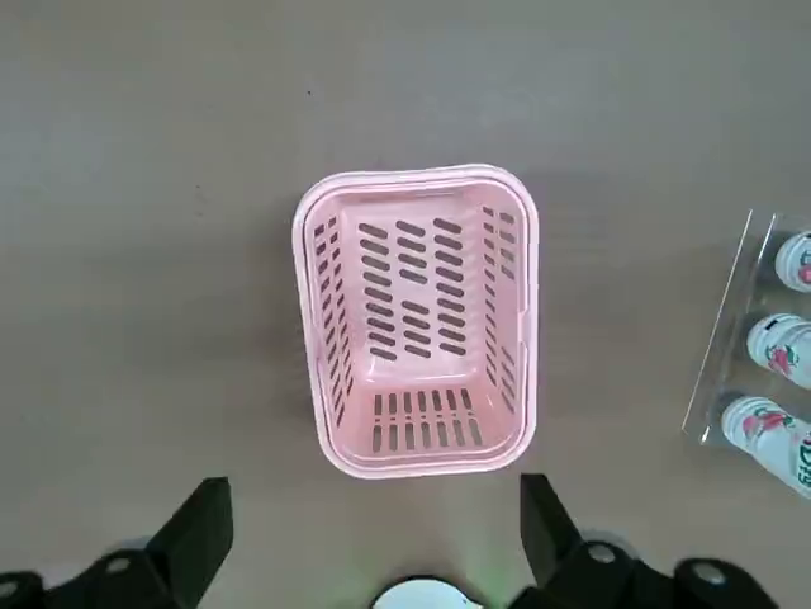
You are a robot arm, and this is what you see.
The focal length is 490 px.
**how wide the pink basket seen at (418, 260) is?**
Close to 19.7 cm.

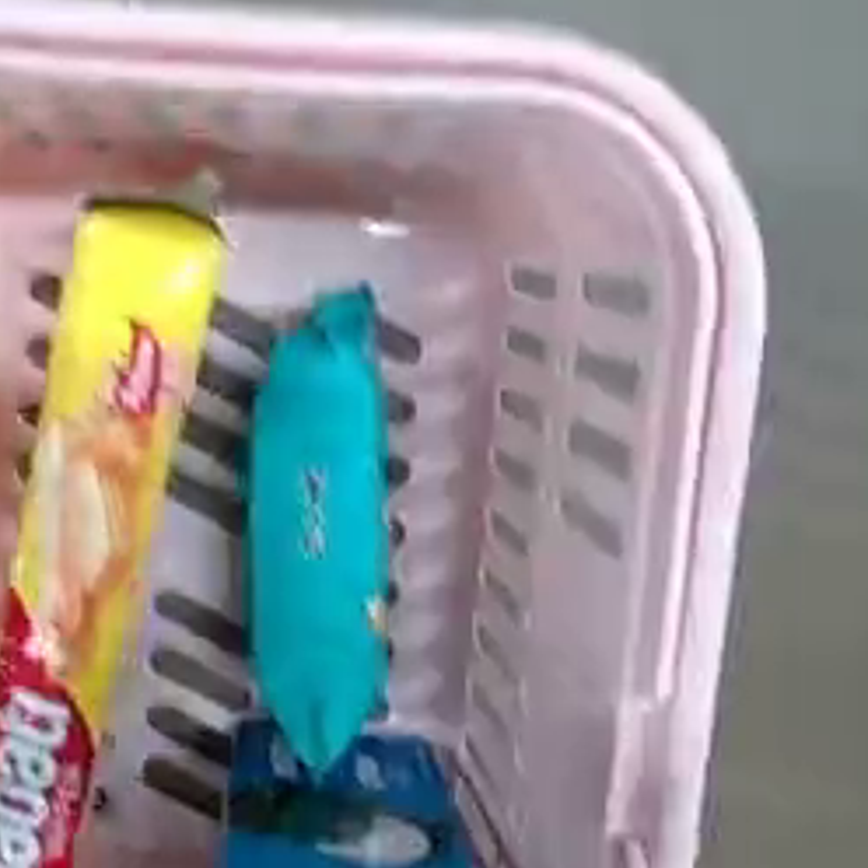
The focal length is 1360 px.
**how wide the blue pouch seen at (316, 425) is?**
Close to 3.6 cm.

